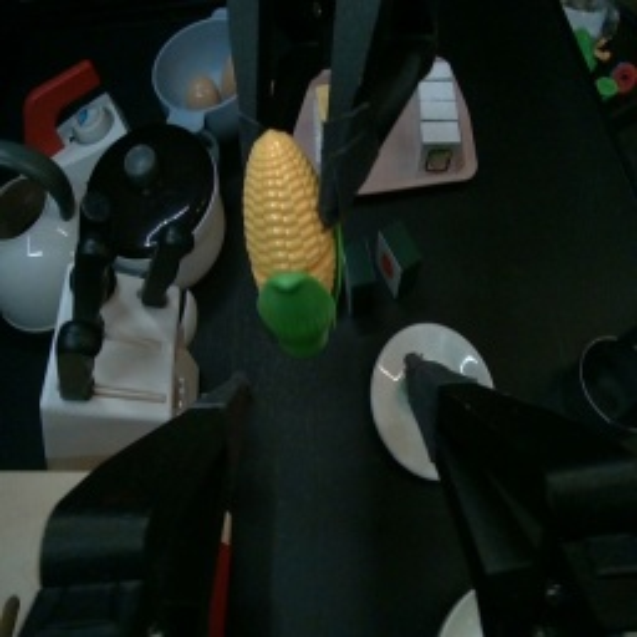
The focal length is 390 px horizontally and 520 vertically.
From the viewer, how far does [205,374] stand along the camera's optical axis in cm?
34.0

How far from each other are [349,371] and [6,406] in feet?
0.998

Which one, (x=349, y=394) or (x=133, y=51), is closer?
(x=349, y=394)

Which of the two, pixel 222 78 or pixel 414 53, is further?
pixel 222 78

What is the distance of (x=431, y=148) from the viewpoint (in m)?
0.381

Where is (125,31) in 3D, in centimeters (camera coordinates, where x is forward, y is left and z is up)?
(52.1, 26.1, 29.4)

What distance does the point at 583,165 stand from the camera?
39.9cm

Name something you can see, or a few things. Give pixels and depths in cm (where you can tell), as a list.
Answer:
- black-and-white toy appliance (130, 237): 31.4 cm
- round white dish (394, 411): 31.4 cm
- green corn husk (299, 314)

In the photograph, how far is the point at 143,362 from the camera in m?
0.223

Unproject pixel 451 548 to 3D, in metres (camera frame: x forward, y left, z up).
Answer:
(0.284, -0.097, -0.125)

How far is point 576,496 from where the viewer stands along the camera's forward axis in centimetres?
7.2

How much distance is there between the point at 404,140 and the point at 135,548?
1.363 ft

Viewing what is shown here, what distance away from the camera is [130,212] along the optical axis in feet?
1.046

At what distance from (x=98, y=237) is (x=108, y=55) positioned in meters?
0.436

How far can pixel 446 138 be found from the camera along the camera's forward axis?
0.378 m

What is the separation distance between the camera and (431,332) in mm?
332

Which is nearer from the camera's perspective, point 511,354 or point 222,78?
point 511,354

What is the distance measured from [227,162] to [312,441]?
24.8cm
